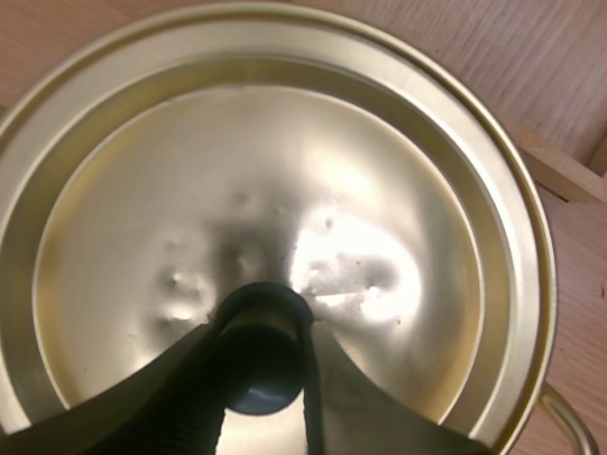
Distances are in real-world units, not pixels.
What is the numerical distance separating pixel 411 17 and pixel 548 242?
0.361ft

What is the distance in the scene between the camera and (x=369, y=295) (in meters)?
0.138

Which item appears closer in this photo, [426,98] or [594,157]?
[426,98]

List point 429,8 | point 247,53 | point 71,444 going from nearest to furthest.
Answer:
point 71,444 < point 247,53 < point 429,8

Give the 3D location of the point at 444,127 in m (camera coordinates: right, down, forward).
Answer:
(0.041, -0.029, 0.126)

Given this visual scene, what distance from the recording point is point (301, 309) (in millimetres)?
131

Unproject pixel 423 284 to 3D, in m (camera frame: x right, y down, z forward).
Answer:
(0.038, 0.018, 0.138)

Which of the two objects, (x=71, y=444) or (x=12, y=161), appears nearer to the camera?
(x=71, y=444)

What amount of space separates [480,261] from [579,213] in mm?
103

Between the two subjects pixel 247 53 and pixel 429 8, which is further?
pixel 429 8

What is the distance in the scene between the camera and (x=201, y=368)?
102 millimetres

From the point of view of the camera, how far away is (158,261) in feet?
0.447

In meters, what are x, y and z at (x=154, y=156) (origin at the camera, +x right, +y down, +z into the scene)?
(-0.045, -0.021, 0.133)

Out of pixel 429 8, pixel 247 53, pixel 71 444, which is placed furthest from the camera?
pixel 429 8

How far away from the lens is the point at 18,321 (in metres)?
0.132

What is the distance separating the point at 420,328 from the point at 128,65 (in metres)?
0.117

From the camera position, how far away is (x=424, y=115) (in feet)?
0.414

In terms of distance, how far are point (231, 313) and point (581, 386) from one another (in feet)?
0.628

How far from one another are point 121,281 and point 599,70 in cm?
21.1

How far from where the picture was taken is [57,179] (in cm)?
13.1

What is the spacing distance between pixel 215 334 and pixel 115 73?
0.254ft

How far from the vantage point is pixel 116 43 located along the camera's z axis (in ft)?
0.400

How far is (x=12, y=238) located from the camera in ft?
0.420
